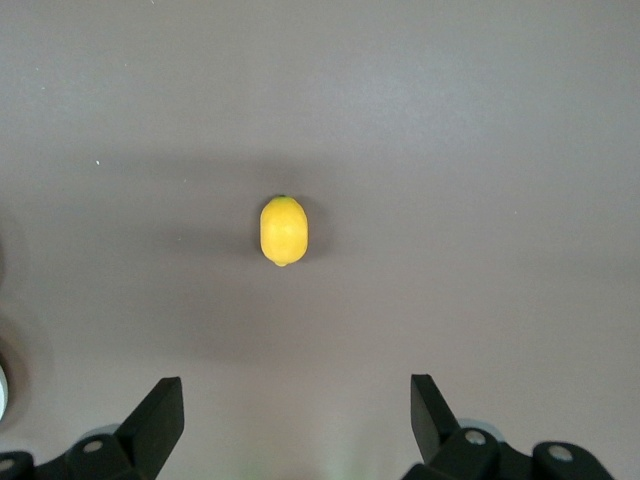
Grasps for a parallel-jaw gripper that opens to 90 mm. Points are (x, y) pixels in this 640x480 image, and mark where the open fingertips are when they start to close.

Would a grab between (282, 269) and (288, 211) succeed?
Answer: No

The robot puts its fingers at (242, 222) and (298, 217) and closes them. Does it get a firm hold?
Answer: No

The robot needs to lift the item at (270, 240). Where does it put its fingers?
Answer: [[256, 229], [316, 231]]

